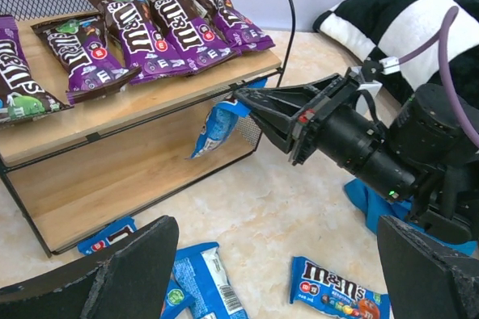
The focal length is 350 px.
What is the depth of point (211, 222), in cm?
45.0
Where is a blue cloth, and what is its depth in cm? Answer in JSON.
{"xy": [370, 203], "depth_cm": 51.7}
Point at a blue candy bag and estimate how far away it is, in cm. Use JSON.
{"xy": [341, 300], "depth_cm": 41.4}
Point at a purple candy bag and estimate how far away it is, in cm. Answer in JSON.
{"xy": [193, 37], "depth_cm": 35.2}
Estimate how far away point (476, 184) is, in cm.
33.6
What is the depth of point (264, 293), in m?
0.42
